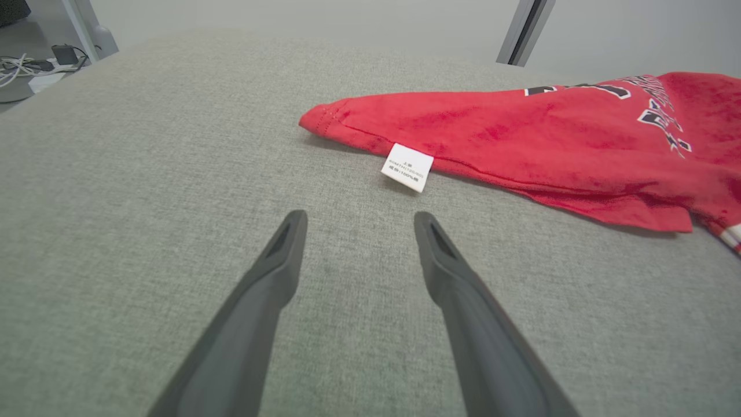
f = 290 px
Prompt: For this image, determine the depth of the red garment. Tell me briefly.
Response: Somewhere near 18.7 cm.

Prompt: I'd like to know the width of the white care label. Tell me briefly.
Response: Looks like 2.6 cm.

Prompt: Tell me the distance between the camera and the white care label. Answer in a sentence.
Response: It's about 17.1 cm away.

